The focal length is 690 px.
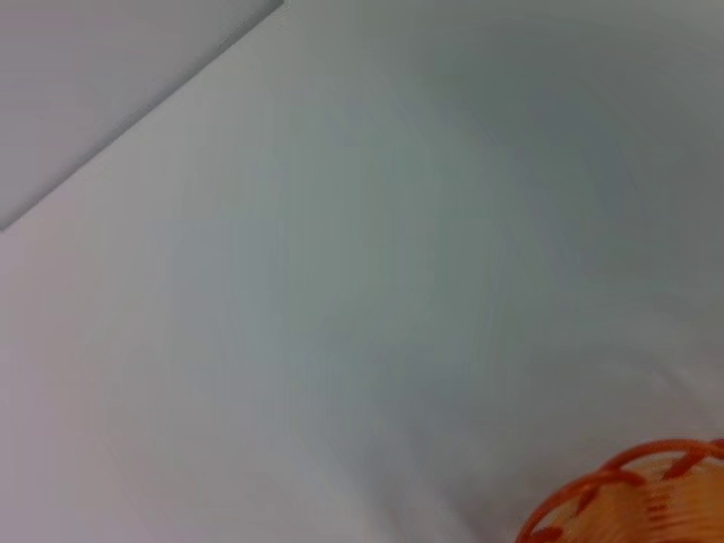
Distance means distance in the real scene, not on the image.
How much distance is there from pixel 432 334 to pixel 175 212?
0.373 feet

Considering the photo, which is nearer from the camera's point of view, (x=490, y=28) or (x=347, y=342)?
(x=347, y=342)

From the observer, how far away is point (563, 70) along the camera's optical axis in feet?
0.899

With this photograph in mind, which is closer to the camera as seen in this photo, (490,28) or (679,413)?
(679,413)

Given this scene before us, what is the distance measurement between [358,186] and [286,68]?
6.5 centimetres

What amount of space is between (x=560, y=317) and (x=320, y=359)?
0.279 ft

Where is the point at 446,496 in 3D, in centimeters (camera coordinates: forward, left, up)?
(22.4, -3.0, -7.2)

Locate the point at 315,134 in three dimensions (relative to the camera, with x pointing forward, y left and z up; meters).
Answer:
(0.279, 0.016, 0.057)

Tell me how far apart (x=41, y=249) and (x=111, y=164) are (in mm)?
44

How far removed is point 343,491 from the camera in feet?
0.751

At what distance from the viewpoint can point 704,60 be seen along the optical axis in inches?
10.54

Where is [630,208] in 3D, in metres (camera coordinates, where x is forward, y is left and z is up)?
(0.250, -0.099, 0.024)

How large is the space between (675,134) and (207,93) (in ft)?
0.611

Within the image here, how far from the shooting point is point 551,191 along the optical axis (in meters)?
0.256

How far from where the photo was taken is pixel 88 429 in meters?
0.249

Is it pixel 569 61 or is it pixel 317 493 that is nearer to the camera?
pixel 317 493

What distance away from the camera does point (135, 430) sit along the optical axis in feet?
0.808

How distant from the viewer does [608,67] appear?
0.272 metres

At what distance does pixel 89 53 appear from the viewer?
0.249 metres

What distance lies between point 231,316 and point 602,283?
133 millimetres

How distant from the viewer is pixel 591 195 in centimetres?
25.4
